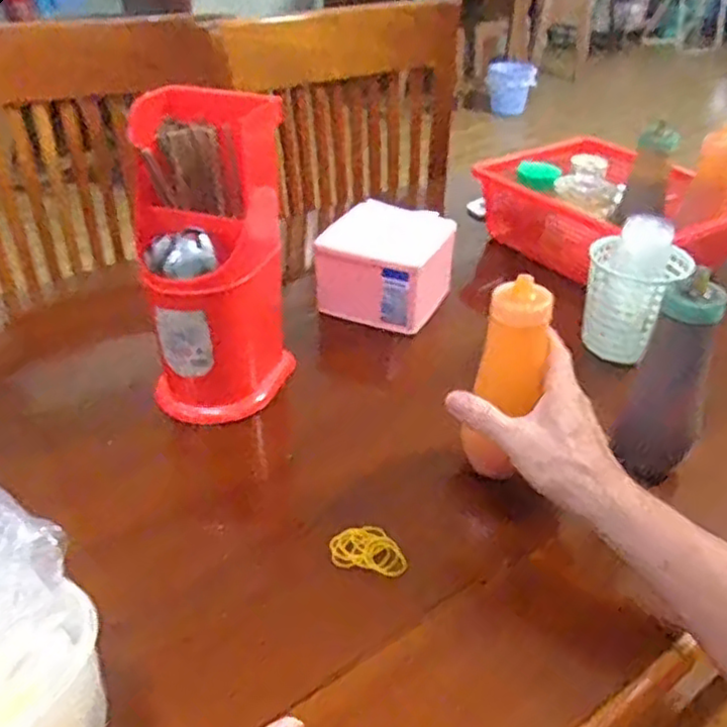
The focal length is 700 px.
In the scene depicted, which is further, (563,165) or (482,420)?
(563,165)

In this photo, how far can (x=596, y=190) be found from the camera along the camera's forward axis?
0.838 metres

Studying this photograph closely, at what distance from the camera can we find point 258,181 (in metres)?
0.613

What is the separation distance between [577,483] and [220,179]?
386mm

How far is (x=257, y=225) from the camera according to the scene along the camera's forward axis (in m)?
0.629

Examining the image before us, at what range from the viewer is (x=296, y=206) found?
107.6 centimetres

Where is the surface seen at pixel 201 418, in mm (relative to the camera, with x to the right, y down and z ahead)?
(-154, 52, 664)

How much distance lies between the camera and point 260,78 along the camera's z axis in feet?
3.144

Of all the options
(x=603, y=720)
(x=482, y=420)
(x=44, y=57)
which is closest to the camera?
(x=603, y=720)

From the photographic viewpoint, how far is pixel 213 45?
0.900 m

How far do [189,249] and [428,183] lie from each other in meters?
0.669

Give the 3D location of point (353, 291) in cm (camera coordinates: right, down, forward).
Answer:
(-1.1, -8.0, 77.4)

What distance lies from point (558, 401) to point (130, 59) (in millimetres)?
720

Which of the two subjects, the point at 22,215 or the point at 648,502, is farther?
the point at 22,215

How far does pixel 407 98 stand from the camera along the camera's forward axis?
1.065 meters

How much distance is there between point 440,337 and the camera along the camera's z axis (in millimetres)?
864

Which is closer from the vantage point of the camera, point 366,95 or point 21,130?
point 21,130

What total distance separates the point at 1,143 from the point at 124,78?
186 mm

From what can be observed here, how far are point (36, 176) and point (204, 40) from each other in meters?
0.304

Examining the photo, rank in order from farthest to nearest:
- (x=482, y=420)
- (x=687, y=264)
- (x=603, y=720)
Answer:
1. (x=687, y=264)
2. (x=482, y=420)
3. (x=603, y=720)

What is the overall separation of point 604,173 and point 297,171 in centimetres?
44.2

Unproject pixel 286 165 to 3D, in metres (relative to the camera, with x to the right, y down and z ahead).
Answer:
(-0.115, -0.296, 1.044)

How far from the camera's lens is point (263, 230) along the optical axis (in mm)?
633
